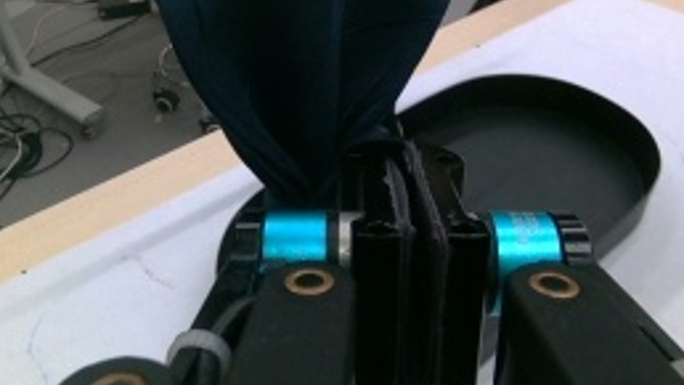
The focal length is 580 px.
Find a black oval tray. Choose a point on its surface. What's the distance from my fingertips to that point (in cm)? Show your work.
Where the fingertips would meet: at (391, 197), depth ~ 11.2 cm
Black oval tray: at (576, 157), depth ~ 39.7 cm
Forward = object depth - fingertip depth = 39.7 - 11.2 = 28.5 cm
Right of the fingertips ~ 15.6 cm
Down from the fingertips ~ -1.0 cm
Distance = sqrt(forward**2 + right**2 + down**2) = sqrt(28.5**2 + 15.6**2 + (-1.0)**2) = 32.5 cm
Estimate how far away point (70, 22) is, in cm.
209.1
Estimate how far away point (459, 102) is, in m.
0.43
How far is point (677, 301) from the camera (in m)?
0.30
